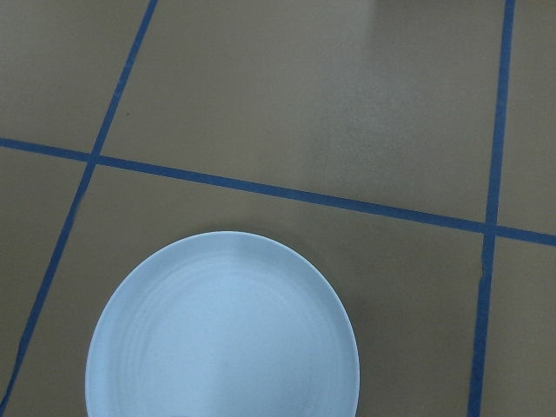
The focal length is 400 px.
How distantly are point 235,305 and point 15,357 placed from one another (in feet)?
0.71

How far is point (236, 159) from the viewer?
41.3 centimetres

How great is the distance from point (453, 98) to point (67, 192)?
0.41m

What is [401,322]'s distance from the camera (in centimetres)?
35.6

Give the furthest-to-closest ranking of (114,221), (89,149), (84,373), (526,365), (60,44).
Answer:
(60,44) > (89,149) > (114,221) > (84,373) > (526,365)

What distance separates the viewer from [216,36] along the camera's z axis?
1.498ft

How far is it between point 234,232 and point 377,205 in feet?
0.46

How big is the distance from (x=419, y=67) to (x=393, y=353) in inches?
11.31

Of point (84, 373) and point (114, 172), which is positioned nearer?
point (84, 373)

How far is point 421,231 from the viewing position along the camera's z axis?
37.5cm

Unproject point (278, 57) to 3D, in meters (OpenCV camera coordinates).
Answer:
(-0.001, -0.164, 0.441)

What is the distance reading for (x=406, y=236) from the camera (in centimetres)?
37.5

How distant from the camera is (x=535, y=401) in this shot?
1.076ft

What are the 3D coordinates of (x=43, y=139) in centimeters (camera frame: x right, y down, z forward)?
(-25.9, -7.5, 44.1)

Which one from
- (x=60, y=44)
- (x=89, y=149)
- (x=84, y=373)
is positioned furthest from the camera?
(x=60, y=44)

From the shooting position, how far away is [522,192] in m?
0.38

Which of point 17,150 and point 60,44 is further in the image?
point 60,44

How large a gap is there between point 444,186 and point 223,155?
0.723ft

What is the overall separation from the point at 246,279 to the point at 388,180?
167 millimetres

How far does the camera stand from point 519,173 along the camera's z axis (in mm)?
381

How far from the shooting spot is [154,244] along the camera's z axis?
396 millimetres

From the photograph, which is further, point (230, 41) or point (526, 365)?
point (230, 41)

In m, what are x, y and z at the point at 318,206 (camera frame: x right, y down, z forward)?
(0.038, -0.001, 0.392)
